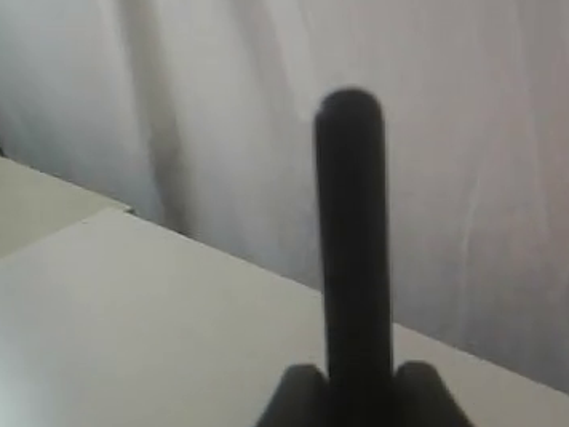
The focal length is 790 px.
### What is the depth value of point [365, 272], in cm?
Around 10.5 cm.

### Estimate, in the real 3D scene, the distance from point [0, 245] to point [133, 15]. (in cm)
Roughly 39.4 cm in a straight line.

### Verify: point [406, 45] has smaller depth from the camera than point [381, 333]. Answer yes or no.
No

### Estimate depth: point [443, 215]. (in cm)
That's 76.0 cm.

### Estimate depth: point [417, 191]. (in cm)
The depth is 77.8 cm.

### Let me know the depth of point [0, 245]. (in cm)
About 121.2 cm.

